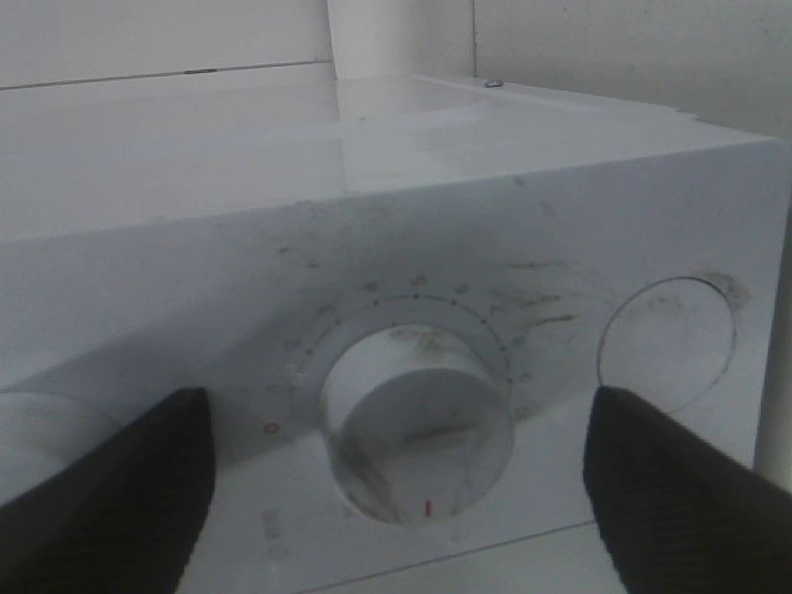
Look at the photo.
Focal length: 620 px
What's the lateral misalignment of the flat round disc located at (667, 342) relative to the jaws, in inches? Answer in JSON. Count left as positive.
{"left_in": -2.5}
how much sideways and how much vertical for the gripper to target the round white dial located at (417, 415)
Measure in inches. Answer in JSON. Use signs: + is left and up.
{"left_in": -0.2, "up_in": 0.2}
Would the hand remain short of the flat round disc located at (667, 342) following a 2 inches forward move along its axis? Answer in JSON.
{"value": false}
